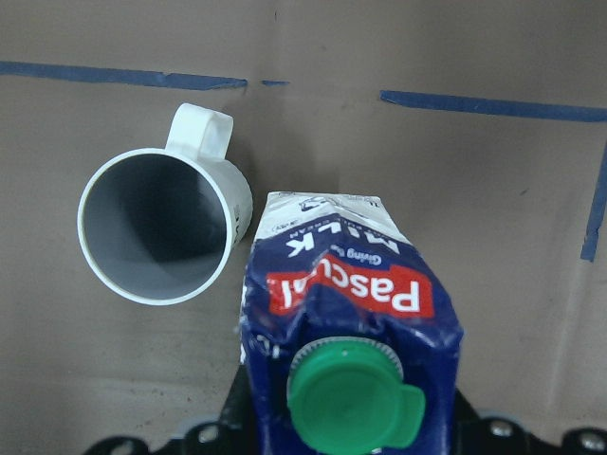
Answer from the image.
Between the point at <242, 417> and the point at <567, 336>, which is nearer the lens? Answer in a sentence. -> The point at <242, 417> is nearer the lens.
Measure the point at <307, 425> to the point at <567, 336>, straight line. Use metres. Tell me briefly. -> Roughly 0.293m.
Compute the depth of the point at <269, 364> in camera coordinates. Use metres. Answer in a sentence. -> The depth is 0.127m.
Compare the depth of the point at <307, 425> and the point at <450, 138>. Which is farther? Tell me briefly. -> The point at <450, 138>, I'd say.
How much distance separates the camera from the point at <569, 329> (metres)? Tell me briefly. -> 0.336m or so.
